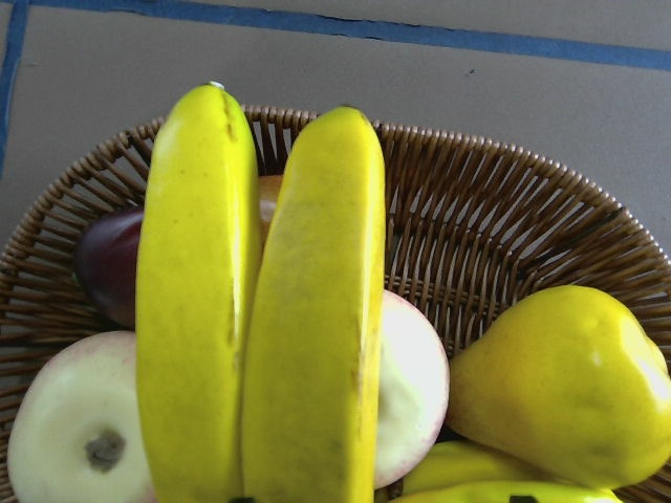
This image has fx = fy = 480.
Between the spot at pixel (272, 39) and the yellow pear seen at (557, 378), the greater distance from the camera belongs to the spot at pixel (272, 39).
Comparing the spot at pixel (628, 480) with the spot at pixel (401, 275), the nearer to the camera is the spot at pixel (628, 480).
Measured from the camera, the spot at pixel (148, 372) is 149 millimeters away.
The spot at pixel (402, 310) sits 186 millimeters from the camera.
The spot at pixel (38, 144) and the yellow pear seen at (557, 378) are 271 millimeters apart.
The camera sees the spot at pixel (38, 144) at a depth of 256 millimeters.
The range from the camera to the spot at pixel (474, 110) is 250 millimeters.
